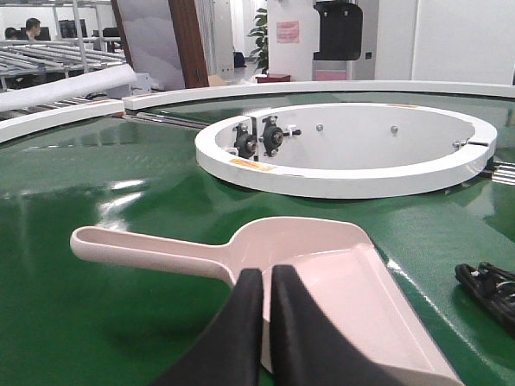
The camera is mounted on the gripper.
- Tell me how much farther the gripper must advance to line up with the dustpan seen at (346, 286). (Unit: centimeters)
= 25.3
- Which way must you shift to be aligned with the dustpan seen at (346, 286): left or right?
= right
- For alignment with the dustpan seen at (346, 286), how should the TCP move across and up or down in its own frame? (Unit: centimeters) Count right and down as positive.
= [8.3, 17.3]
